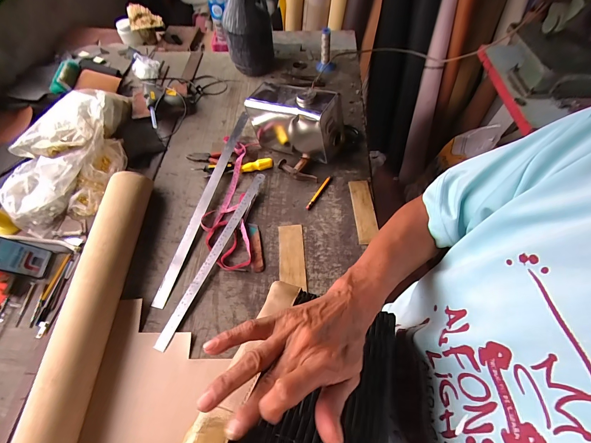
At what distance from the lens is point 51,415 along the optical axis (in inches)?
19.93

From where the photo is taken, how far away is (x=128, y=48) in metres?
1.184

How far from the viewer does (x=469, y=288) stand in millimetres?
289

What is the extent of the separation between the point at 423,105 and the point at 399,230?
1.619 meters

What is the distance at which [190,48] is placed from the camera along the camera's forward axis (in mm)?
1190

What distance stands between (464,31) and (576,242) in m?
1.662

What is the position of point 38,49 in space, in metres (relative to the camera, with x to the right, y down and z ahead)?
(-1.133, -0.760, 1.271)

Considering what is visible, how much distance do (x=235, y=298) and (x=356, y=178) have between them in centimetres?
46.5

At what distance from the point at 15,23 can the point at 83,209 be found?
1084 mm

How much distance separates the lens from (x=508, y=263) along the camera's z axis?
0.825ft

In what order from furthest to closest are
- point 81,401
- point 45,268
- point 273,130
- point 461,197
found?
point 273,130
point 45,268
point 81,401
point 461,197

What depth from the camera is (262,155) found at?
0.890m

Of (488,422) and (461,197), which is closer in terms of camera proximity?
(488,422)

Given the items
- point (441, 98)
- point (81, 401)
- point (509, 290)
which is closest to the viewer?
point (509, 290)

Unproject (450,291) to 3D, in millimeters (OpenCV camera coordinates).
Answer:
(172, 78, 319)

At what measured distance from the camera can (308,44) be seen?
117.7cm

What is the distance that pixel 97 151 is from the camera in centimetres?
79.0

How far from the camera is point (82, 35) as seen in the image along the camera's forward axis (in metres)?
1.408

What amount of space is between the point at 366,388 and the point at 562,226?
0.218 m

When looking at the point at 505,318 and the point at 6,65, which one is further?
the point at 6,65

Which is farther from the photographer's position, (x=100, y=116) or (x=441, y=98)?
(x=441, y=98)

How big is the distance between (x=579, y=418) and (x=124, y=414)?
67.8 centimetres

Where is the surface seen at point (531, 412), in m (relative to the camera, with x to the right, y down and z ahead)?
(0.173, 0.140, 0.211)
